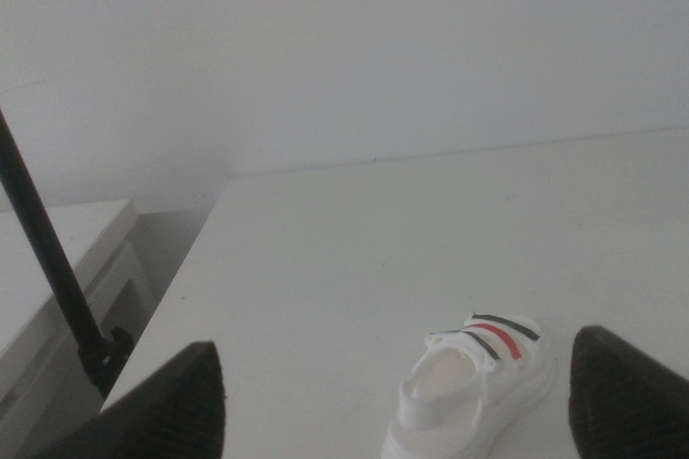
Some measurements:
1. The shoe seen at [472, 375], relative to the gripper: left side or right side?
Right.
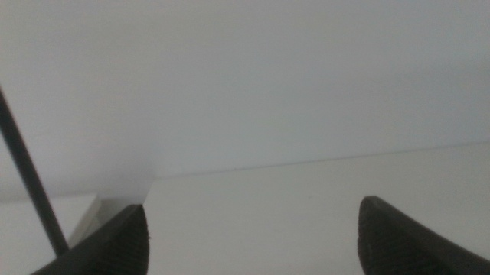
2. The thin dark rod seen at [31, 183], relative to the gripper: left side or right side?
Left.
